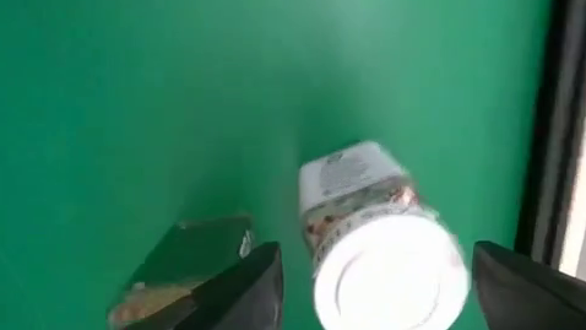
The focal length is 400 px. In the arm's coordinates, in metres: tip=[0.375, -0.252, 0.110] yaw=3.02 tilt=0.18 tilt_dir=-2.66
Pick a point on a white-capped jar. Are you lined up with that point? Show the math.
White-capped jar: at (384, 264)
Going straight down, the gripper lands at: (386, 260)
Error right in the image ≈ -0.001 m
Error up in the image ≈ 0.001 m
Image right, in the arm's axes = (cos(yaw), sin(yaw)) = (cos(3.02), sin(3.02)) = (-0.993, 0.121)
Image up, in the arm's axes = (-sin(yaw), cos(yaw)) = (-0.121, -0.993)
Move = error right * image right + error up * image up = -0.001 * (-0.993, 0.121) + 0.001 * (-0.121, -0.993) = (0.001, -0.001) m
Goal = tip + move = (0.375, -0.252) + (0.001, -0.001) = (0.376, -0.253) m
Length of the move = sqrt(0.001^2 + (-0.001)^2) = 0.001 m
Lined up (within 0.02 m)? 0.001 < 0.02, so yes
